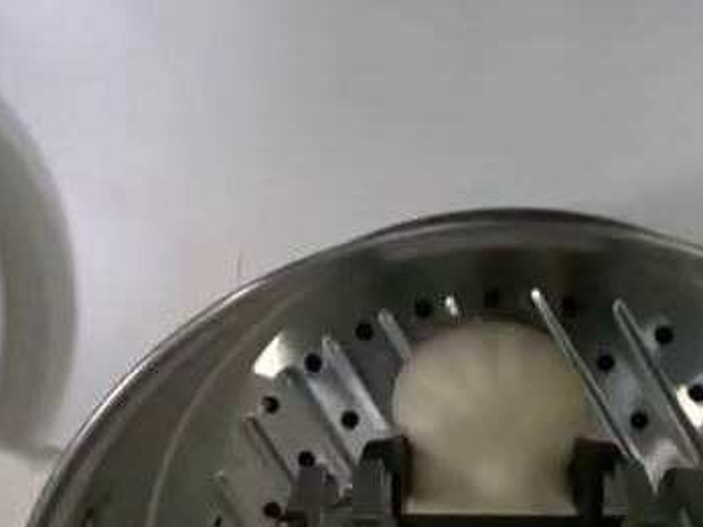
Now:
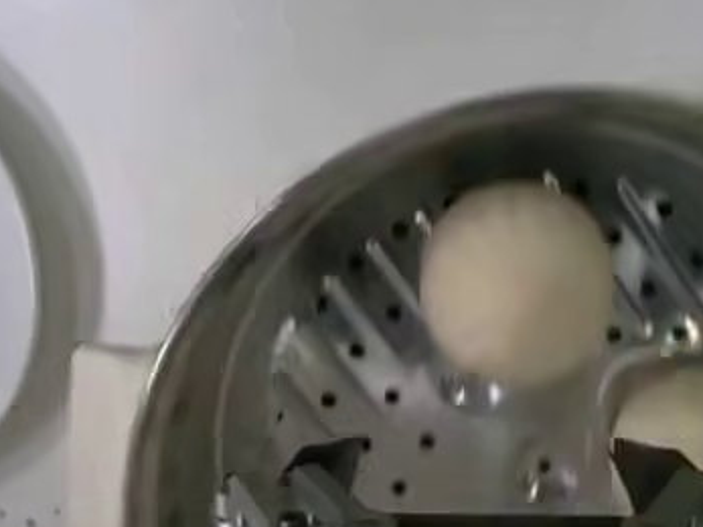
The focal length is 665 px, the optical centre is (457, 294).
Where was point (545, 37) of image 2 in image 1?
[559, 116]
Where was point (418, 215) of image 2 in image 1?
[383, 314]
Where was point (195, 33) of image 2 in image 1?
[193, 84]
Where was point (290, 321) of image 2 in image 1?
[234, 420]
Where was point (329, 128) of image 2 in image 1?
[322, 193]
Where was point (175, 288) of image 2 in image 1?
[148, 345]
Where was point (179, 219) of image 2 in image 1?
[159, 274]
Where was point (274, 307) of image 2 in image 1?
[216, 405]
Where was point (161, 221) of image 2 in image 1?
[140, 275]
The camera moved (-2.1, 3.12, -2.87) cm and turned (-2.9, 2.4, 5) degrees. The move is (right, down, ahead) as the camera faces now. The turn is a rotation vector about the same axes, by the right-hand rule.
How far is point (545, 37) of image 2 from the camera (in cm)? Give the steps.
Match in image 1: (559, 116)
Lens distortion: small
Without the rotation = (559, 116) rotated by (2.9, -2.4, -5) degrees = (515, 73)
Shift in y = 73 − 37 = 36 px
Pixels from centre = 73 − 294 = -221 px
Depth = (focal length × move down − pixels from centre × move ahead) / shift = (665 × 3.12 − (-221) × (-2.87)) / 36 = (2074.8 − 634.27) / 36 = 1440.53 / 36 = 40.0 cm
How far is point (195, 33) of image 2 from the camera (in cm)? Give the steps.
Match in image 1: (193, 84)
Lens distortion: small
Without the rotation = (193, 84) rotated by (2.9, -2.4, -5) degrees = (136, 68)
Shift in x = 136 − 195 = -59 px
Pixels from centre = 136 − 457 = -321 px
Depth = (focal length × move right − pixels from centre × move ahead) / shift = (665 × (-2.1) − (-321) × (-2.87)) / (-59) = (-1396.5 − 921.27) / (-59) = -2317.77 / (-59) = 39.3 cm
